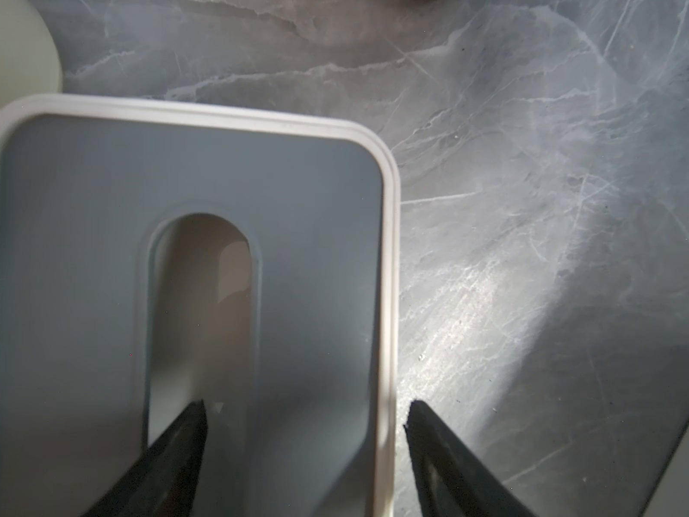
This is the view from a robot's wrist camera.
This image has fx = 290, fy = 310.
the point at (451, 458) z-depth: 8 centimeters
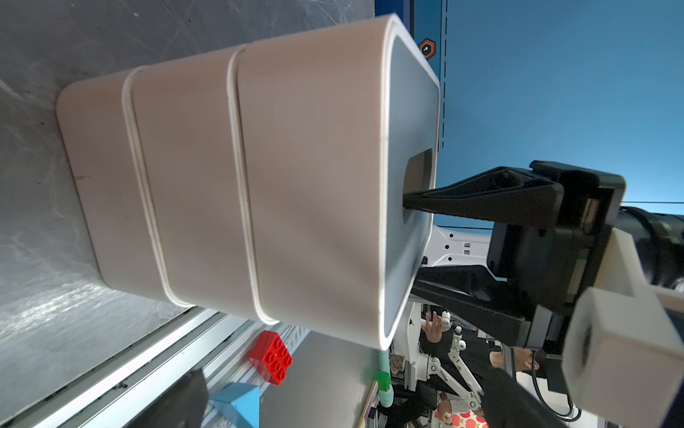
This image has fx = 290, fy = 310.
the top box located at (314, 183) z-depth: 11 centimeters
